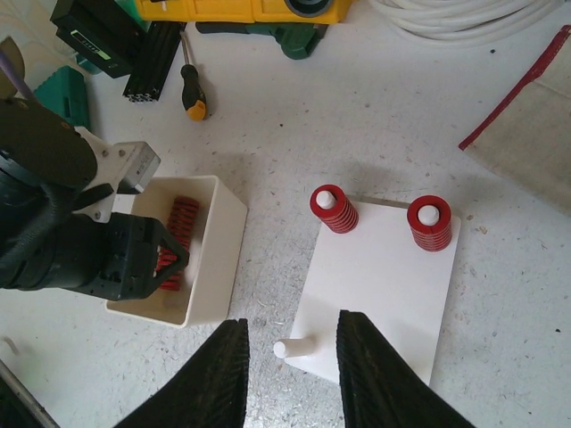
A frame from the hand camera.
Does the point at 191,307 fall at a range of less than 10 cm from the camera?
No
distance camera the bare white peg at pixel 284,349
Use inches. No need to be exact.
10 in
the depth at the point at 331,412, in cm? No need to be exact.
29 cm
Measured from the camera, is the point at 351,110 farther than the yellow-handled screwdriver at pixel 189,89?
No
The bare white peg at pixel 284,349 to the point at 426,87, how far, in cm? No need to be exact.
29 cm
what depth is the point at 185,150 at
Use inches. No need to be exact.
18 in
